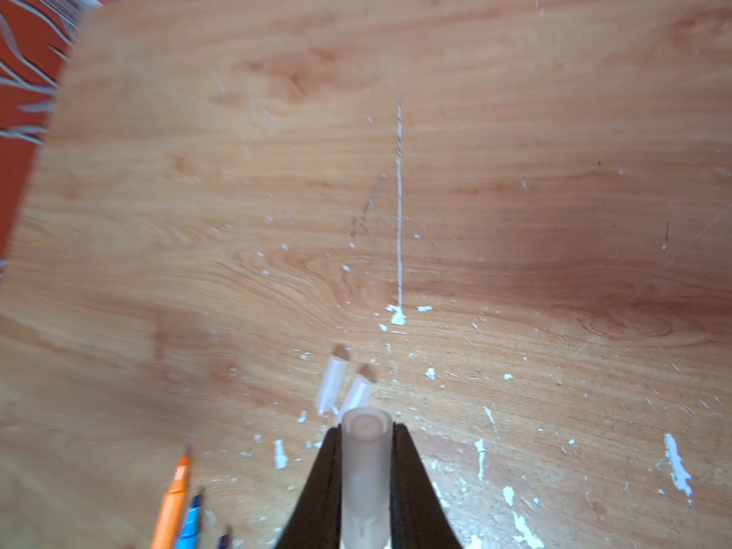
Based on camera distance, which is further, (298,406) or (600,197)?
(298,406)

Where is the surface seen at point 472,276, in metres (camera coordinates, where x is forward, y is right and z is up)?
(0.223, 0.077, -0.001)

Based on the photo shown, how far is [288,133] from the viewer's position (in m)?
0.301

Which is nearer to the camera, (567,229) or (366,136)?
(567,229)

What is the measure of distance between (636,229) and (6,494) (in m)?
0.644

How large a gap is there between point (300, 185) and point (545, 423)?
0.257 metres

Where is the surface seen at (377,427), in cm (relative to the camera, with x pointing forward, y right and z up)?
(8.6, 0.3, -4.0)

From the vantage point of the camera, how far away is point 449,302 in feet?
0.740

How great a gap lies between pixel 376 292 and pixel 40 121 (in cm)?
62.3

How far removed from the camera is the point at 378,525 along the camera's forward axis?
8.8 cm

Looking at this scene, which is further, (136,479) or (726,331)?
(136,479)

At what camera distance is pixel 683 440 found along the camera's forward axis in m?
0.173

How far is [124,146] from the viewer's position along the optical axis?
38.4 centimetres

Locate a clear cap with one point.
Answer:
(364, 474)

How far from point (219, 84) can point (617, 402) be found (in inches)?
17.63

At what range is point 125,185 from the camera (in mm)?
370

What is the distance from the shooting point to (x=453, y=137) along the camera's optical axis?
0.244m

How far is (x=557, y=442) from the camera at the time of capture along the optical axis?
0.192 meters
